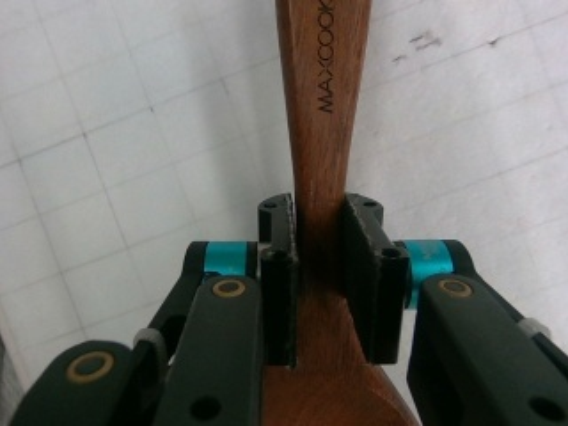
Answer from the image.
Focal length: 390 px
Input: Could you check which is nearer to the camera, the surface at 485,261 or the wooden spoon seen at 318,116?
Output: The wooden spoon seen at 318,116.
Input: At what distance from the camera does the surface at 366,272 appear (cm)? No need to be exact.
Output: 7 centimeters.
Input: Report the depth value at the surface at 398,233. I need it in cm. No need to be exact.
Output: 12 centimeters.
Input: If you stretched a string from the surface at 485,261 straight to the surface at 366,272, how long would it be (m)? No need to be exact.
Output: 0.07 meters.
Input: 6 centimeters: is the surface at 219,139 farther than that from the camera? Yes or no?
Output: Yes.
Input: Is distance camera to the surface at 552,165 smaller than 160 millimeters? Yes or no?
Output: Yes.
